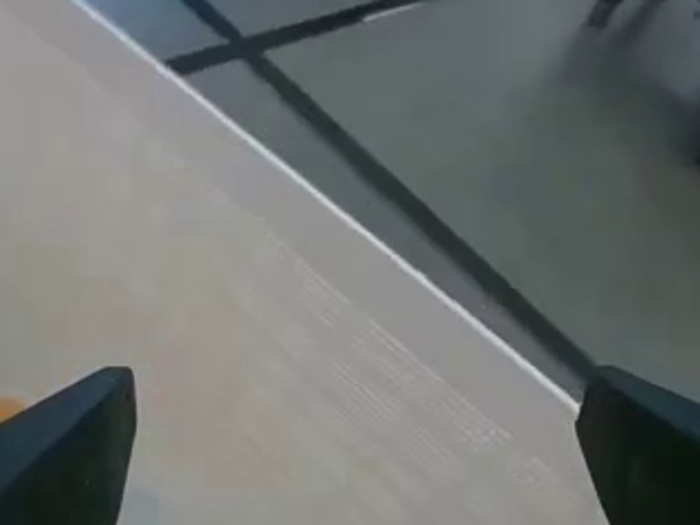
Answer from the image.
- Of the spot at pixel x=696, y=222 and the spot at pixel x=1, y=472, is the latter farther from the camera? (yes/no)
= No
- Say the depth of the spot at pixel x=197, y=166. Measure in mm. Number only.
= 273
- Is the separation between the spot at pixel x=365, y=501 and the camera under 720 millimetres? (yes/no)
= Yes
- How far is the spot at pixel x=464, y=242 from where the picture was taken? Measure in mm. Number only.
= 1822
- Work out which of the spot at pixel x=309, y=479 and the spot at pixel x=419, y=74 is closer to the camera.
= spot at pixel x=309, y=479
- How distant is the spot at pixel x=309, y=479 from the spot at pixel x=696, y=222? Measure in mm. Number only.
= 2129
